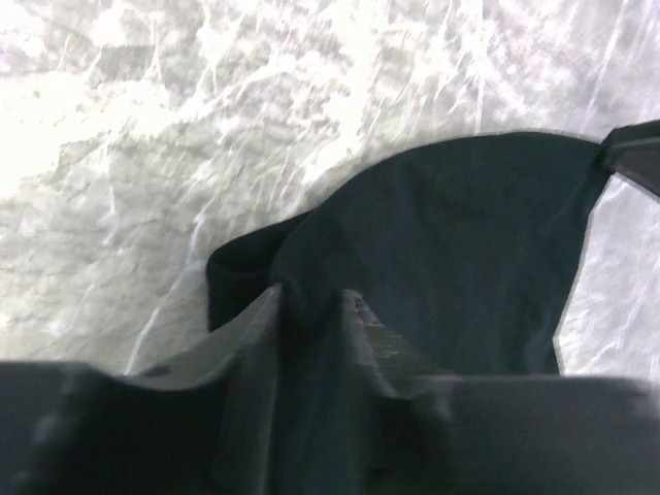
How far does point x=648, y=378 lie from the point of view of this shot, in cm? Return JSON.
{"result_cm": 55.7}
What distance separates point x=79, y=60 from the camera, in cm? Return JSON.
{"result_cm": 15.2}
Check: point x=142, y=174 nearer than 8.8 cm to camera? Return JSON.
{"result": false}
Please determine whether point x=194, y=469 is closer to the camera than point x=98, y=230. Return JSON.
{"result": true}
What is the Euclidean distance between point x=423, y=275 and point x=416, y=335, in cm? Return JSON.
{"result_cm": 3.8}
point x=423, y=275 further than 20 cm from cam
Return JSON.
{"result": true}
